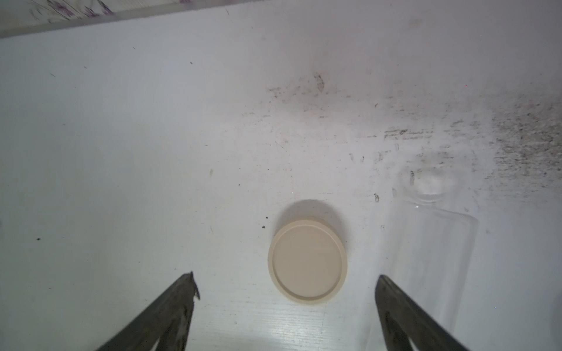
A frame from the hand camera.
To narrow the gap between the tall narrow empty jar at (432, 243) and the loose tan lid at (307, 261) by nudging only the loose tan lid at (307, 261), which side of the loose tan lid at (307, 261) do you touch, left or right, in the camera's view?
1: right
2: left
2
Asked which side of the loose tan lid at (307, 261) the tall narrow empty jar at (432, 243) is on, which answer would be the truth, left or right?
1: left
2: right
2
